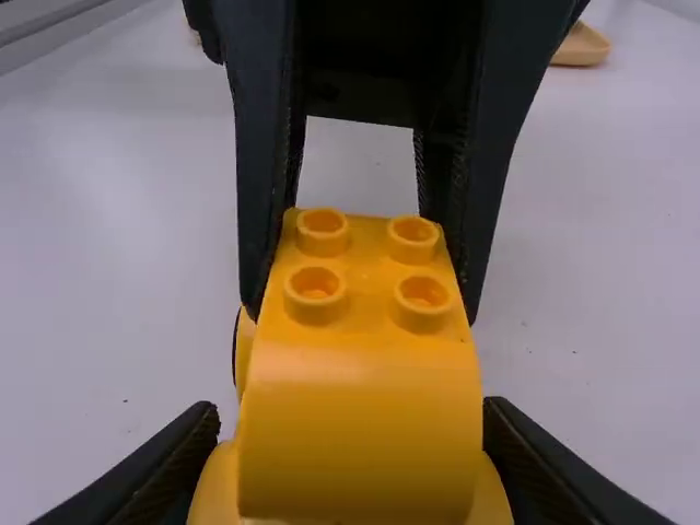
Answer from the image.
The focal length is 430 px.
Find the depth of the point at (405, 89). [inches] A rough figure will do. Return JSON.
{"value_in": 5}
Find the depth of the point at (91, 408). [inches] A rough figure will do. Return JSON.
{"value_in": 5}
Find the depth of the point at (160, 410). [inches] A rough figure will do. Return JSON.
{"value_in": 5}
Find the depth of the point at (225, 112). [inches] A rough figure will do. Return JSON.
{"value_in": 11}
